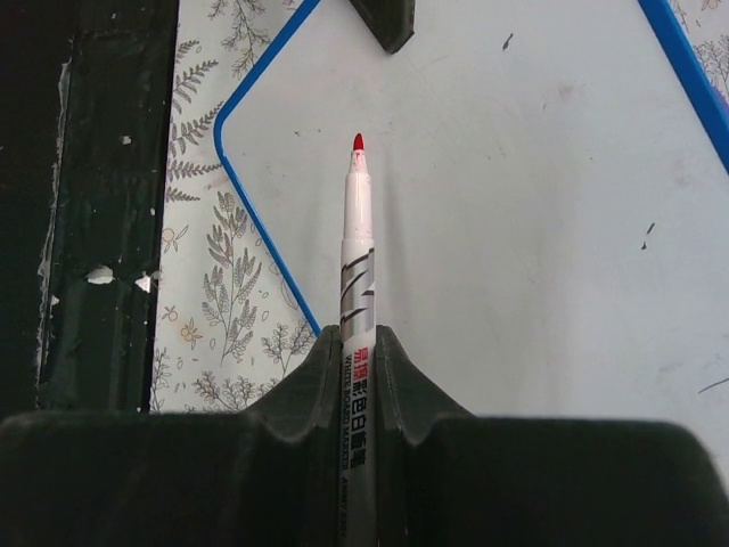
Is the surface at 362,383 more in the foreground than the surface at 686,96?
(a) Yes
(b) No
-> (a)
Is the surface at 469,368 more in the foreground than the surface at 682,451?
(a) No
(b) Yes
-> (a)
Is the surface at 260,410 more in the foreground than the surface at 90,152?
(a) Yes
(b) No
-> (a)
